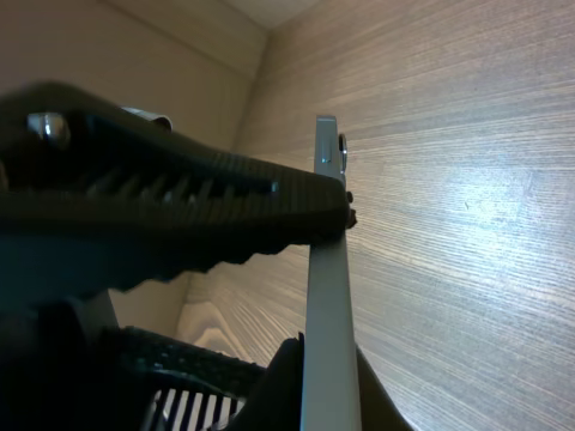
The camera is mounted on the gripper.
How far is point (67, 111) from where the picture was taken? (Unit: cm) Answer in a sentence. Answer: That's 8.6 cm.
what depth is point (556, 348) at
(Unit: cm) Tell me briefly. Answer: 23.5 cm.
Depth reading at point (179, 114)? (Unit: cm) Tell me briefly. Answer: Roughly 76.4 cm from the viewpoint.
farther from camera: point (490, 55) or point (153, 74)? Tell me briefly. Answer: Point (153, 74).
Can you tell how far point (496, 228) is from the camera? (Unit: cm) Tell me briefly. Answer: 29.1 cm, roughly.
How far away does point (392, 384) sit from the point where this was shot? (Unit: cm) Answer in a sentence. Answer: It's 33.5 cm away.
